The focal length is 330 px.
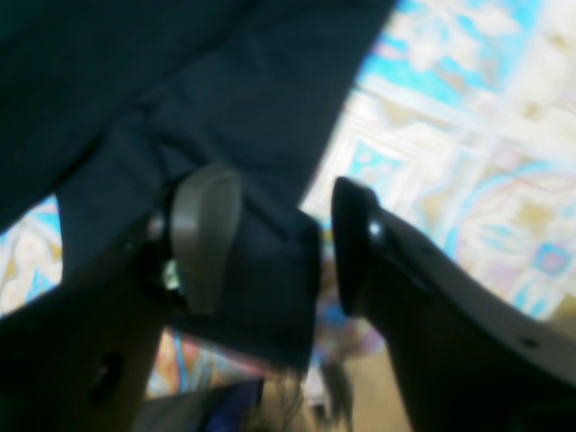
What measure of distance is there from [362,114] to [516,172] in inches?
3.31

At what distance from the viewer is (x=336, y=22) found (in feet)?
0.61

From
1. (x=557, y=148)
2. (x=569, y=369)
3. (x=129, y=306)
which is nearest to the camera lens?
(x=569, y=369)

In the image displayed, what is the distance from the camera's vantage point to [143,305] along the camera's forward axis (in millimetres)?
78

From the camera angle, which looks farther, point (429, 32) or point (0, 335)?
point (429, 32)

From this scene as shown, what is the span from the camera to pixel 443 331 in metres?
0.06

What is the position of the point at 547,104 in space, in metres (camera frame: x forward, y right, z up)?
(0.169, 0.129, 0.056)

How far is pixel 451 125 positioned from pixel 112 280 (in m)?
0.18

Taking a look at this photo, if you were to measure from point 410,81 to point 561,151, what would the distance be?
8.2cm

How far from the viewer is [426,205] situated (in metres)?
0.18

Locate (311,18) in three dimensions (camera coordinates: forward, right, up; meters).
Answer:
(0.189, 0.013, 0.113)

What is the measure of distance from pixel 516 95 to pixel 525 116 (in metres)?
0.01

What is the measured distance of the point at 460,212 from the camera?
0.18 m

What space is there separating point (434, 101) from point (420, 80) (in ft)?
0.04

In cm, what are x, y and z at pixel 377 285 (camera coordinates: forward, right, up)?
(8.4, 2.3, -1.8)

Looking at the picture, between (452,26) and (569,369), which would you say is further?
(452,26)

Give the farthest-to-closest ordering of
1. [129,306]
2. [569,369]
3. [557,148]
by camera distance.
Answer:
[557,148] > [129,306] > [569,369]

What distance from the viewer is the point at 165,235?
0.263 feet

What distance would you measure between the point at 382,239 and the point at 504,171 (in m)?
0.13

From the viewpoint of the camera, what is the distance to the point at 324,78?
18.9 cm

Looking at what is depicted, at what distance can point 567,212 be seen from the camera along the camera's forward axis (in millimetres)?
170

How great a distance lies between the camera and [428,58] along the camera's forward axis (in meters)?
0.18

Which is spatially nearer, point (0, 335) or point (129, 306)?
point (0, 335)
